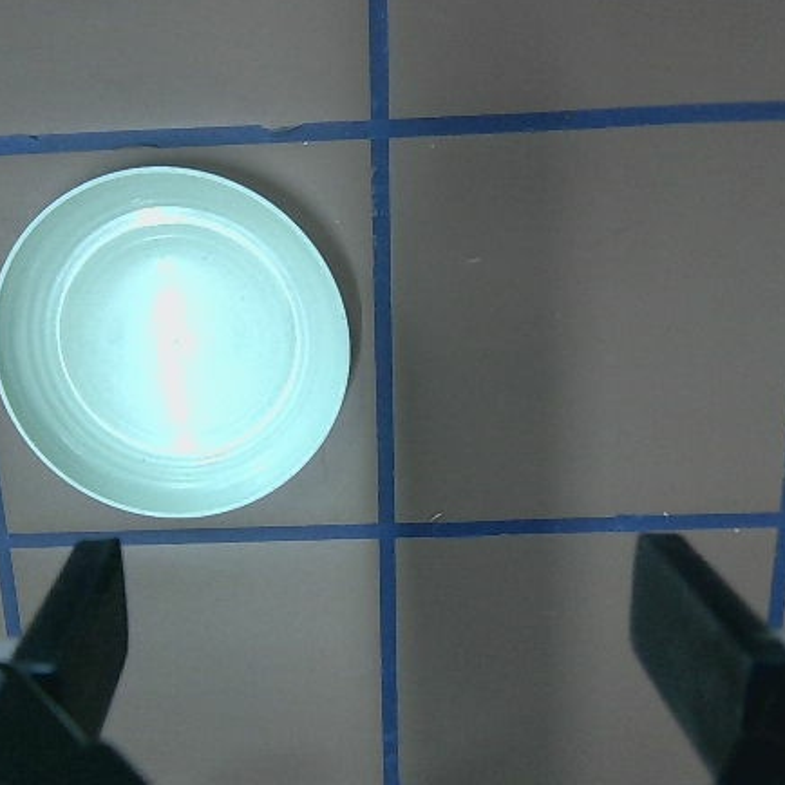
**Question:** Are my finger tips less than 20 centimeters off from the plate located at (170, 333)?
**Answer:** Nope.

